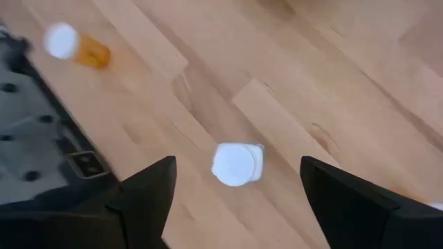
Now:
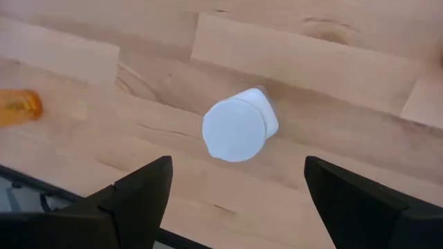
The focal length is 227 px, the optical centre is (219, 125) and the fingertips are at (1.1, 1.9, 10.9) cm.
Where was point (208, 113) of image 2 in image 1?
[223, 145]
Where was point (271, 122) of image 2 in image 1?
[257, 172]
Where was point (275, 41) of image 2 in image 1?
[289, 124]
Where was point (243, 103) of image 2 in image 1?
[249, 152]
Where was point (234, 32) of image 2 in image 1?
[267, 103]
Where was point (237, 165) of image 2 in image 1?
[218, 186]
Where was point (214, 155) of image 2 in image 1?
[215, 172]
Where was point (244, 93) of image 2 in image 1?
[252, 146]
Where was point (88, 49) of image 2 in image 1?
[166, 50]
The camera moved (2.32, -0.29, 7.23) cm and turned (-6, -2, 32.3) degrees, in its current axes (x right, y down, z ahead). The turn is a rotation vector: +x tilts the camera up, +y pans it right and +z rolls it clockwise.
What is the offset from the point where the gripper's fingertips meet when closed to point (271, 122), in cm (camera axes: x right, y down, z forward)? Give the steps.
Same point in image 1: (257, 172)
Lens distortion: small
With the camera's turn undone = (257, 172) rotated by (6, 2, -32.3) degrees = (277, 120)
Parallax in x = 277 - 271 = 6 px, too small to triangulate
Depth by eye ~ 14.6 cm
Right of the camera = (x - centre x) * depth / focal length = (271 - 219) * 14.6 / 227 = 3.3 cm
Down from the camera = (y - centre y) * depth / focal length = (122 - 125) * 14.6 / 227 = -0.2 cm
From the fingertips = (right, down, depth) - fingertips = (3.3, -0.2, 14.6) - (1.1, 1.9, 10.9) = (2.2, -2.1, 3.7) cm
Would closing now pinch that exact spot? no
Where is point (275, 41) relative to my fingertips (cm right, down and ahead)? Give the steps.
Same point in image 1: (289, 124)
Lens distortion: small
With the camera's turn undone = (289, 124) rotated by (6, 2, -32.3) degrees = (280, 61)
Parallax in y = 61 - 41 = 20 px
Pixels from centre = 61 - 125 = -64 px
Depth = (focal length * move down - pixels from centre * move ahead) / parallax = (227 * (-0.29) - (-64) * 7.23) / 20 = (-65.83 - (-462.72)) / 20 = 396.89 / 20 = 19.8 cm
Right of the camera = (x - centre x) * depth / focal length = (275 - 219) * 19.8 / 227 = 4.9 cm
Down from the camera = (y - centre y) * depth / focal length = (41 - 125) * 19.8 / 227 = -7.3 cm
From the fingertips = (right, down, depth) - fingertips = (4.9, -7.3, 19.8) - (1.1, 1.9, 10.9) = (3.8, -9.2, 8.9) cm
Would closing now pinch that exact spot? no
